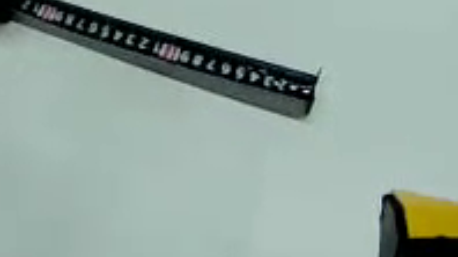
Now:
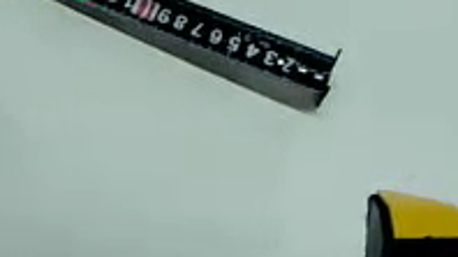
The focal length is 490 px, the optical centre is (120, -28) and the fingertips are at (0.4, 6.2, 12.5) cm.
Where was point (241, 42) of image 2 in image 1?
[245, 71]
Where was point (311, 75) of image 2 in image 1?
[300, 91]
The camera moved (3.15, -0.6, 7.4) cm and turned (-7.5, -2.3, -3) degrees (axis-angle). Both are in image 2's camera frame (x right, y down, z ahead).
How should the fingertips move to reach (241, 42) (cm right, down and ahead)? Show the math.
Same point in image 1: (245, 71)
Lens distortion: too large to triangulate
Depth: about 24.0 cm
Right of the camera: about 6.1 cm
Down from the camera: about 3.5 cm
Offset = (right, down, depth) - fingertips = (6.1, 3.5, 24.0) - (0.4, 6.2, 12.5) = (5.7, -2.7, 11.5) cm
Is that point where the fingertips would close? no
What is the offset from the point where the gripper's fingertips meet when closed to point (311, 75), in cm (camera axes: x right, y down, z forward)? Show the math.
Same point in image 1: (300, 91)
Lens distortion: too large to triangulate
Depth: about 22.3 cm
Right of the camera: about 9.3 cm
Down from the camera: about 5.0 cm
Offset = (right, down, depth) - fingertips = (9.3, 5.0, 22.3) - (0.4, 6.2, 12.5) = (8.9, -1.2, 9.8) cm
Is that point where the fingertips would close? no
